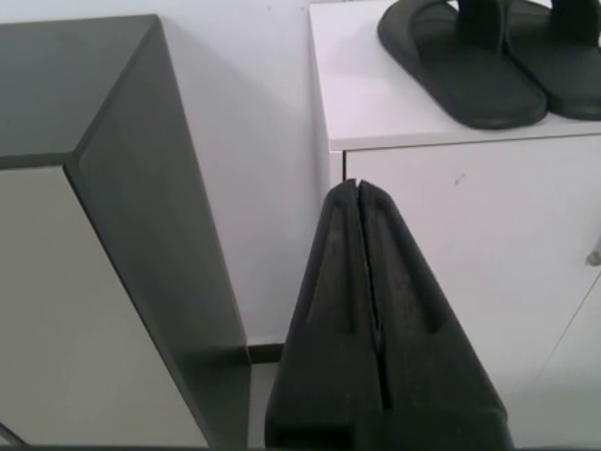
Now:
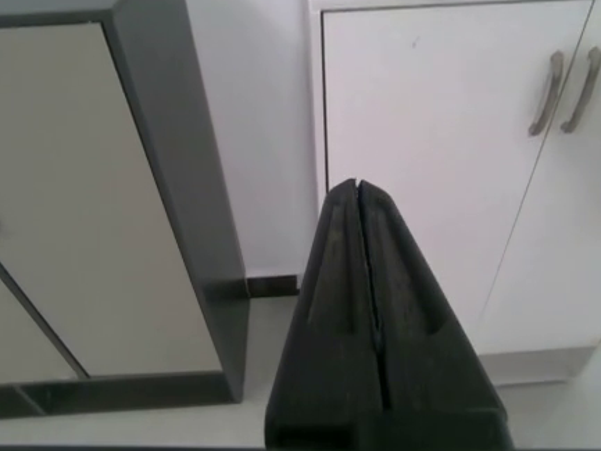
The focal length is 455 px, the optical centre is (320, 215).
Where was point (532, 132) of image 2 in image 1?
[592, 262]
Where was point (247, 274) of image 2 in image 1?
[249, 341]
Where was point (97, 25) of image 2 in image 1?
[59, 168]
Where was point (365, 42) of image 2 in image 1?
[397, 180]
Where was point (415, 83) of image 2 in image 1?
[456, 220]
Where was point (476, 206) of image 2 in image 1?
[517, 328]
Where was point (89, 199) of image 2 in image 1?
[62, 333]
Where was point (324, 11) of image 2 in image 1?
[347, 151]
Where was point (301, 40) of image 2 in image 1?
[308, 116]
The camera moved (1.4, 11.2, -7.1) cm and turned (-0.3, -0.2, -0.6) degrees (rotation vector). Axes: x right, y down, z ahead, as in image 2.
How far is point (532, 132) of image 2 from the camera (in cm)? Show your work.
In image 1: (592, 262)
Lens distortion: small
Corrected for the turn = (592, 262) rotated by (0.3, 0.2, 0.6) degrees = (594, 263)
Disparity in y = 263 − 132 = 131 px
Pixels from centre = 263 − 215 = 48 px
Depth = (focal length × move down − pixels from centre × move ahead) ÷ disparity = (455 × 11.2 − 48 × (-7.1)) ÷ 131 = (5096 − (-340.8)) ÷ 131 = 5436.8 ÷ 131 = 41.5 cm
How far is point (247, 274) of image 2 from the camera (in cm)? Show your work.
In image 1: (249, 341)
Lens distortion: small
Corrected for the turn = (249, 341) rotated by (0.3, 0.2, 0.6) degrees = (249, 338)
Disparity in y = 338 − 274 = 64 px
Pixels from centre = 338 − 215 = 123 px
Depth = (focal length × move down − pixels from centre × move ahead) ÷ disparity = (455 × 11.2 − 123 × (-7.1)) ÷ 64 = (5096 − (-873.3)) ÷ 64 = 5969.3 ÷ 64 = 93.3 cm
